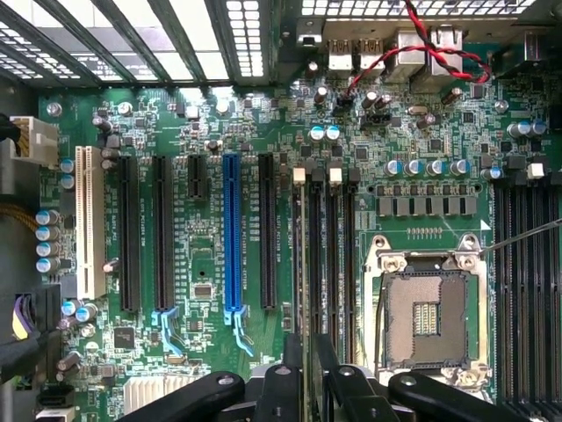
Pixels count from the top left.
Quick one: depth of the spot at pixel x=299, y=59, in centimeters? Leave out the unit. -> 20.6
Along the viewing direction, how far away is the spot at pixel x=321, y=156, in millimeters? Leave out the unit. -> 209
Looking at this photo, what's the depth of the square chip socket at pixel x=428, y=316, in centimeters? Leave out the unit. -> 20.9
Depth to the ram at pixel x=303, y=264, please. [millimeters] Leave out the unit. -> 190
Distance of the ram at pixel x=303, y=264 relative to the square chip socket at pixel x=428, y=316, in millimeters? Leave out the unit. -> 87
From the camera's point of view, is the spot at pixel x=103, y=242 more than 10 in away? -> No
